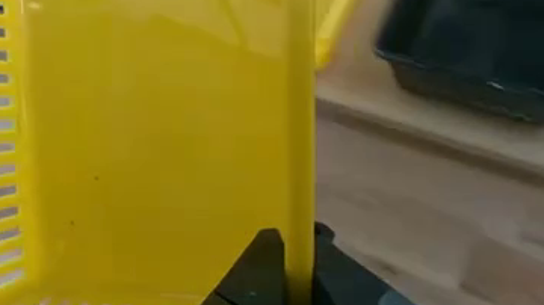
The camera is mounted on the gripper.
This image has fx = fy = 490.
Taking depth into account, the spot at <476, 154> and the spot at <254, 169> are 230 mm apart.
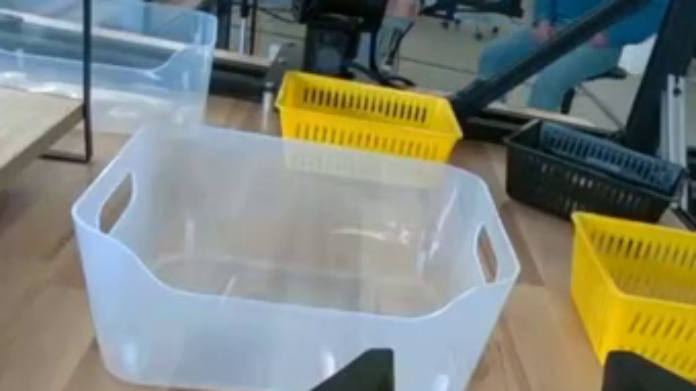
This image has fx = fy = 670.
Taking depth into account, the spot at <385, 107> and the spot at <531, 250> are 216 mm apart.
